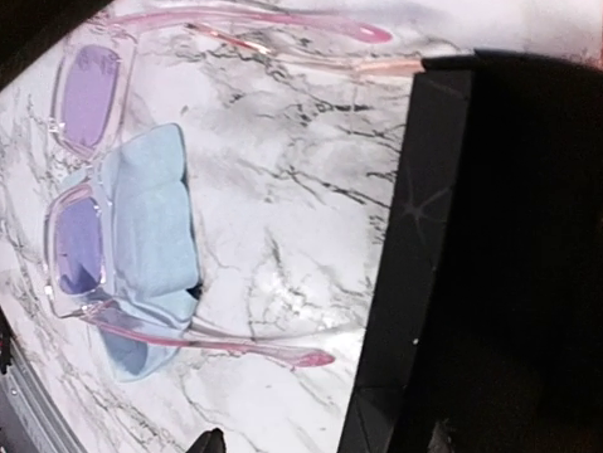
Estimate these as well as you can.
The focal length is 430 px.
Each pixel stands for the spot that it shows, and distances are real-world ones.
**Question:** How far is point [338, 296] away from point [526, 14]?
**Answer:** 110 mm

**Question:** How far is point [155, 261] away from point [329, 135]?
**Answer:** 110 mm

**Question:** How far is point [232, 66] away from point [79, 86]?
**Answer:** 138 mm

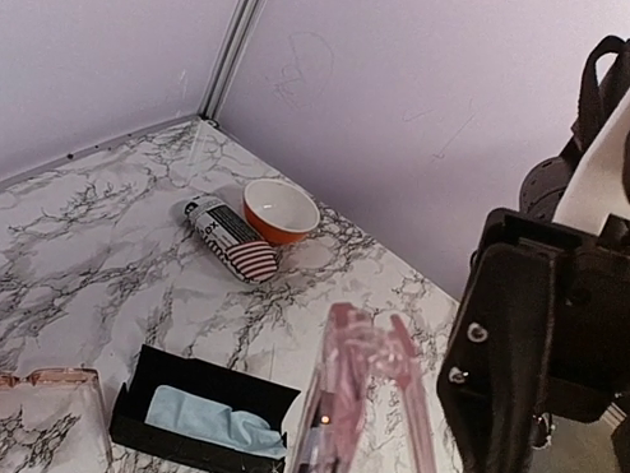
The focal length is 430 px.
**Question:** How far is point [69, 418] away from point [435, 453]?
**Answer:** 418 mm

**Question:** How far is point [602, 29] away from point [455, 341]?
**Answer:** 653 mm

**Question:** How far is point [350, 231] away from point [283, 422]?
**Answer:** 396 mm

